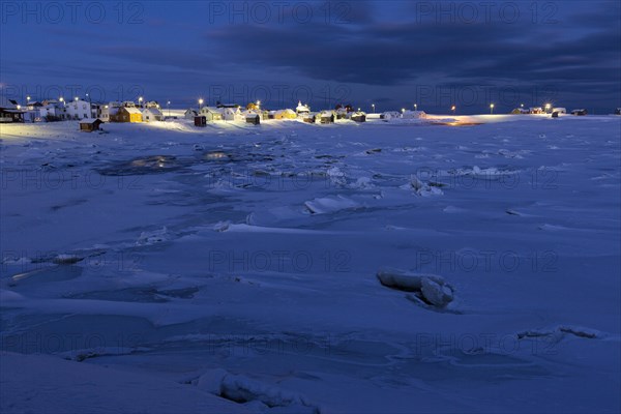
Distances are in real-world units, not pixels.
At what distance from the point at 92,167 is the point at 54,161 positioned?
11.5 feet

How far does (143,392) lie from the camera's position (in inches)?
92.5

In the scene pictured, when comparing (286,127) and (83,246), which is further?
(286,127)

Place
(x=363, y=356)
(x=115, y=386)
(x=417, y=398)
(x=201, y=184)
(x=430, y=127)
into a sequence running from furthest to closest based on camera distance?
(x=430, y=127)
(x=201, y=184)
(x=363, y=356)
(x=417, y=398)
(x=115, y=386)

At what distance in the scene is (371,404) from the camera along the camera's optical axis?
2.88 meters

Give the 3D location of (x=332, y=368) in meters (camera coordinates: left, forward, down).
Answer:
(-0.17, 3.46, 1.24)

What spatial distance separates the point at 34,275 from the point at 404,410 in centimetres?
516

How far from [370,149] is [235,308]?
23.7 meters

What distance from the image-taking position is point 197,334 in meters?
4.12

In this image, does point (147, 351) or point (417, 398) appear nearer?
point (417, 398)

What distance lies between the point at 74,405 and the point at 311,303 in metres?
2.97

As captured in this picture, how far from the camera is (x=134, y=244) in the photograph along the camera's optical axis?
7328 millimetres

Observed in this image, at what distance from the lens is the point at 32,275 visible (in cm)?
586

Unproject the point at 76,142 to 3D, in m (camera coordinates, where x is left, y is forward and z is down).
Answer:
(18.72, 36.03, -5.17)

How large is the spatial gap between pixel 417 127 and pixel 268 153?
43146 millimetres

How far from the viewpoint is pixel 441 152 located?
23984 mm

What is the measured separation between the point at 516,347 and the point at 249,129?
57.1 meters

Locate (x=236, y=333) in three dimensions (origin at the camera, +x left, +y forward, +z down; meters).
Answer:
(0.67, 4.10, 1.15)

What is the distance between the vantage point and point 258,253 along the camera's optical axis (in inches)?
260

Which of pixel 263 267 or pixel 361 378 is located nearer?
pixel 361 378

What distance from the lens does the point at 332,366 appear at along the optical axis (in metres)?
3.50

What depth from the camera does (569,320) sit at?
4141 mm

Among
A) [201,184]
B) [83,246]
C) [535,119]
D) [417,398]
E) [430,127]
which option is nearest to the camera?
[417,398]
